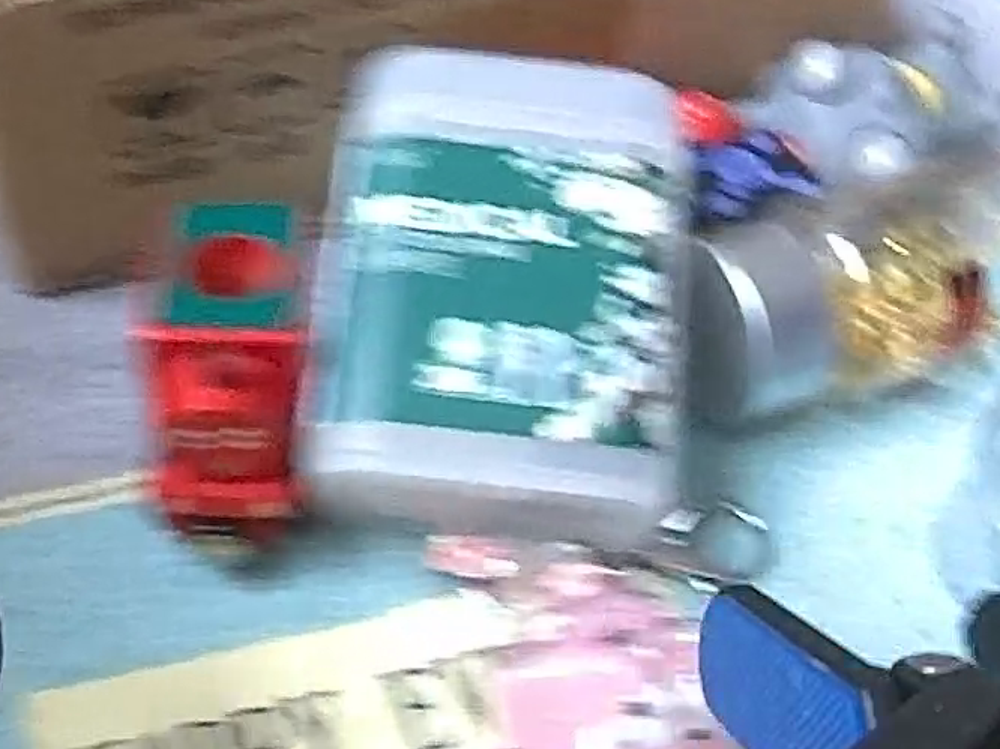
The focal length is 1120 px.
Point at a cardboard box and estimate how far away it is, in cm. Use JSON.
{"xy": [158, 44], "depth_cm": 21.8}
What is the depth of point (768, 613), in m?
0.116
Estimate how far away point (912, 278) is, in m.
0.209
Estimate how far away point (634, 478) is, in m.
0.172
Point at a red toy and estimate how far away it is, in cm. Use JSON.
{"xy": [225, 329], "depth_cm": 18.2}
